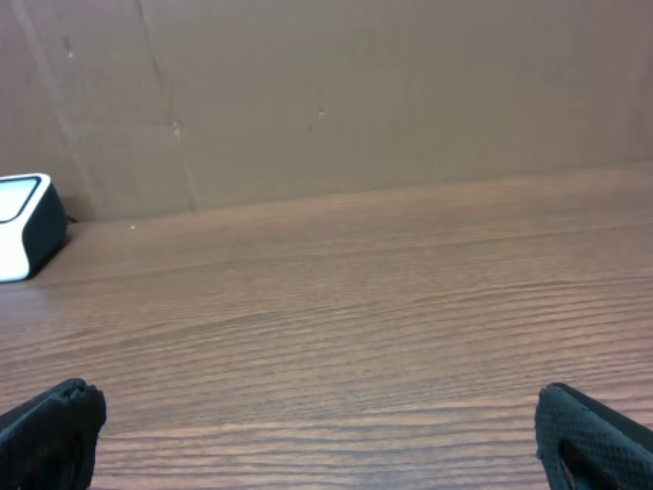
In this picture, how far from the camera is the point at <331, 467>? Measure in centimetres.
26.5 cm

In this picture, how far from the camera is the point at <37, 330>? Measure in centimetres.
41.8 cm

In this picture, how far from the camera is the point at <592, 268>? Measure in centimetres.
40.7 cm

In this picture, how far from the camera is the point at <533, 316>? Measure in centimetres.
36.0 cm

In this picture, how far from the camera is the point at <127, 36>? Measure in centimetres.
52.1 cm

